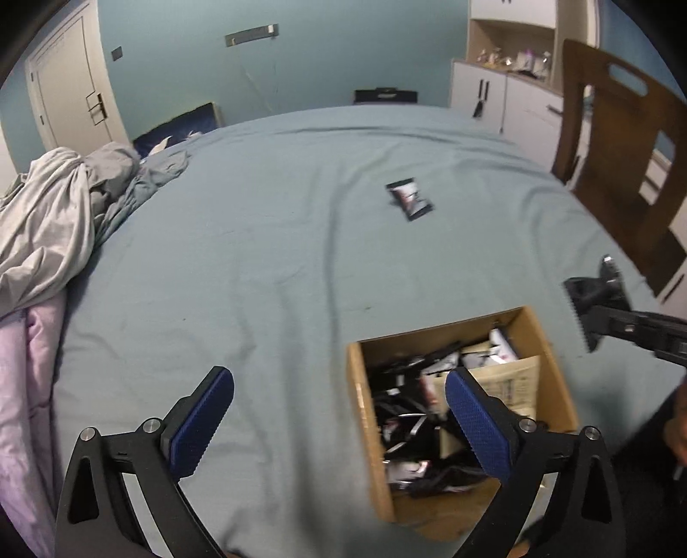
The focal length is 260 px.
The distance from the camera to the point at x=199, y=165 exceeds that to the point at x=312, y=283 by 26.3 cm.
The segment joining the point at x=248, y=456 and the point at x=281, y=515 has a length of 6.3 cm.
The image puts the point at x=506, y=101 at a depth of 97.4 cm.
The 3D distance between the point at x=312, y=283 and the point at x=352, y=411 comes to 15.4 cm.
